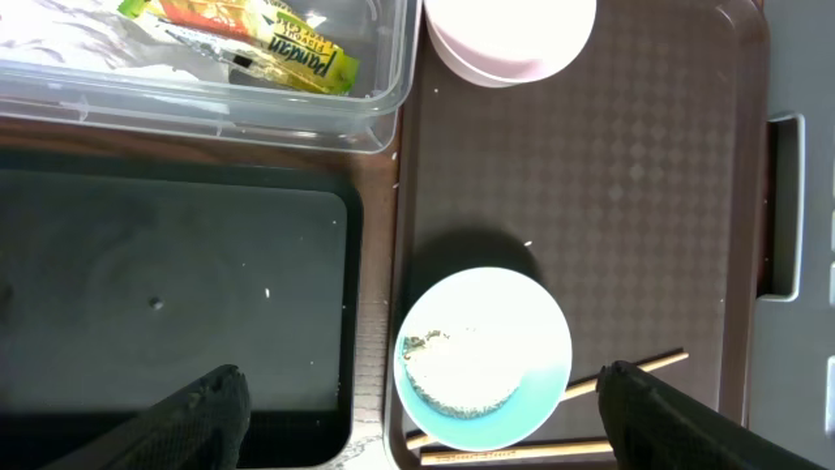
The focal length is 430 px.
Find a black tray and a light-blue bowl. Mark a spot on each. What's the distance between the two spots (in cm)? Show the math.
Black tray: at (149, 247), depth: about 28.4 cm
Light-blue bowl: at (491, 291), depth: about 30.7 cm
Difference across the image: about 23.6 cm
Depth difference = 30.7 - 28.4 = 2.3 cm
Total distance = sqrt(difference across the image^2 + depth difference^2) = sqrt(23.6^2 + 2.3^2) = 23.7 cm
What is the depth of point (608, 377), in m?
0.093
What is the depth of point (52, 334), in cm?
27.4
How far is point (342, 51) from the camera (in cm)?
28.9
